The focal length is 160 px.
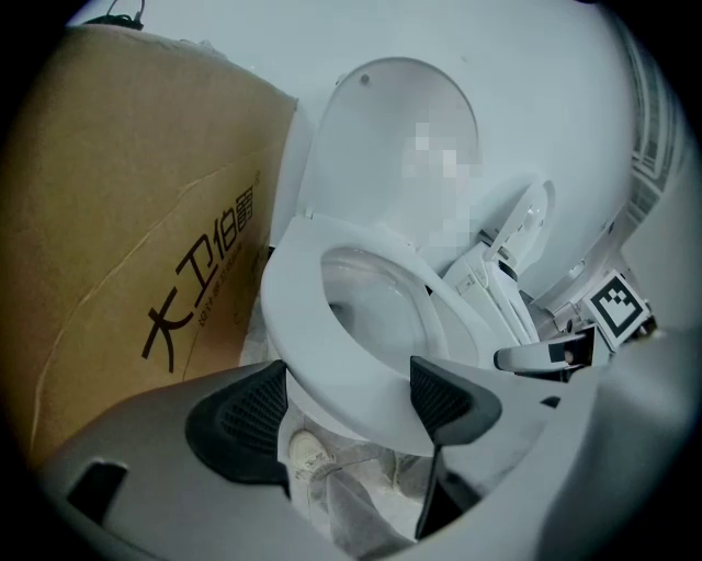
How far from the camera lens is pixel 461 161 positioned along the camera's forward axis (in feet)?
0.96

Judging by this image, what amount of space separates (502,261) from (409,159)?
725mm

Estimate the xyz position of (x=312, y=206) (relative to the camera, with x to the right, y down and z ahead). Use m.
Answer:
(-0.084, -0.162, 0.341)

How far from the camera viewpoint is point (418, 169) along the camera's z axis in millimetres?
306

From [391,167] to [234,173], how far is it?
29.1 cm

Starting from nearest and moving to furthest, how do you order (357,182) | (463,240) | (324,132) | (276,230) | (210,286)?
1. (210,286)
2. (324,132)
3. (357,182)
4. (276,230)
5. (463,240)

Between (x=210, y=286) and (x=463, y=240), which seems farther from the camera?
(x=463, y=240)

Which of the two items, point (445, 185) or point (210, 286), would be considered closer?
point (210, 286)

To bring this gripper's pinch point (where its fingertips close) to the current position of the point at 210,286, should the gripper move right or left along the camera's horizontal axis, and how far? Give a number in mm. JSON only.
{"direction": "left", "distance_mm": 222}

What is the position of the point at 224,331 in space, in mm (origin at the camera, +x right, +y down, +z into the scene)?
(-265, 108, 291)

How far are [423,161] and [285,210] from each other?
0.49m

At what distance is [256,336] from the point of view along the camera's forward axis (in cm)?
51.8

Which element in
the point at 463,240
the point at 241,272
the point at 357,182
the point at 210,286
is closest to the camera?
the point at 210,286

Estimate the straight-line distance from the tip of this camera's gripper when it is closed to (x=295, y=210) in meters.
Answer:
0.34

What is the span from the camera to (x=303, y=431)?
0.38 meters

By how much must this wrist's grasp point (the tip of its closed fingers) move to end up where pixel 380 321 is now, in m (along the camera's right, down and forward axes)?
(0.071, 0.058, 0.323)

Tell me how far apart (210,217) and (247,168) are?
0.13 metres

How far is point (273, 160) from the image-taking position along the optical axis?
0.36 metres

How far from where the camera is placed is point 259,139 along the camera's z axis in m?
0.23

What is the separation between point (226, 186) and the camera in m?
0.19

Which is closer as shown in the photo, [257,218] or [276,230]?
[257,218]

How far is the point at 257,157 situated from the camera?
0.832ft

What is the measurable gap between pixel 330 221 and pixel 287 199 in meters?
0.31

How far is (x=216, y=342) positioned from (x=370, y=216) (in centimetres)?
42.3

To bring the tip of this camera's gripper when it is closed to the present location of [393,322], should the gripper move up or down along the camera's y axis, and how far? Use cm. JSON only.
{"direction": "down", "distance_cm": 5.7}

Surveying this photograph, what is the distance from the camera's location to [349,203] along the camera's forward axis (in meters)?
0.35

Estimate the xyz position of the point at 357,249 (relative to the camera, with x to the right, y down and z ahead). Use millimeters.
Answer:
(14, -67, 354)
